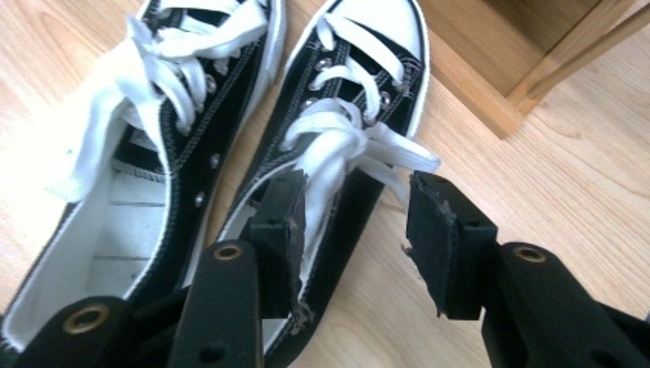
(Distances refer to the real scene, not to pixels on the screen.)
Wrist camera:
distance from the spot at (219, 264) to the spot at (48, 209) is roughly 0.20 meters
distance from the spot at (132, 229) to the spot at (544, 282) is roughly 0.20 meters
distance from the spot at (28, 82) to the spot at (528, 249) is roughly 0.29 meters
Measured from the camera, the spot at (528, 249) is 0.07 meters away.
Of the spot at (132, 229) and the spot at (544, 282), the one sitting further away is the spot at (132, 229).
From where the picture was taken, the spot at (219, 264) is about 0.07 meters away.
The z-distance from the camera to the spot at (114, 52) is 0.13 meters.
